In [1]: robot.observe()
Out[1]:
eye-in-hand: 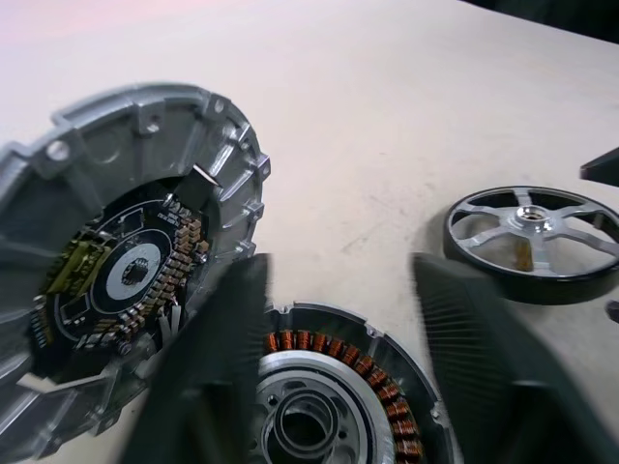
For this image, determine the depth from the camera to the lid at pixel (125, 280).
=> Approximately 93 mm
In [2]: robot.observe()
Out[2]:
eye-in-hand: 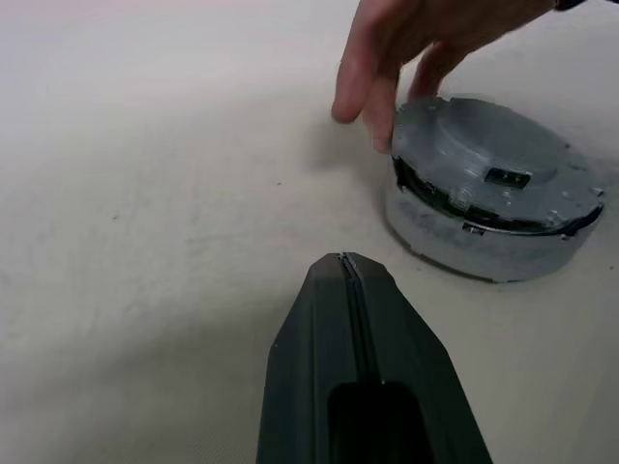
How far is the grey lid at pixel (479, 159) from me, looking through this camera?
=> Approximately 145 mm
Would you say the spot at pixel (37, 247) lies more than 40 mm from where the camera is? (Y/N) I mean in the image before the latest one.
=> Y
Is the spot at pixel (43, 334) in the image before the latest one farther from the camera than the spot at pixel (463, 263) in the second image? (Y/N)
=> N
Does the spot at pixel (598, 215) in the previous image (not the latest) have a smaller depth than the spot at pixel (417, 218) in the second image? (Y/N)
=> N
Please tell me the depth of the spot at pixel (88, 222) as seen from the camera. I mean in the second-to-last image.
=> Approximately 71 mm
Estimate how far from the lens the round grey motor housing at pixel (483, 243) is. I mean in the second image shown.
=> Approximately 142 mm
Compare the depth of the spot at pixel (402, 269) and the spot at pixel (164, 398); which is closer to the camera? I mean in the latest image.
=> The spot at pixel (164, 398)
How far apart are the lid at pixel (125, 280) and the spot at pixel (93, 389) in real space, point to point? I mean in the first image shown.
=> Approximately 30 mm
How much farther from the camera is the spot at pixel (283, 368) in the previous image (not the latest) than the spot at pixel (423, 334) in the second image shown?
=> 65 mm
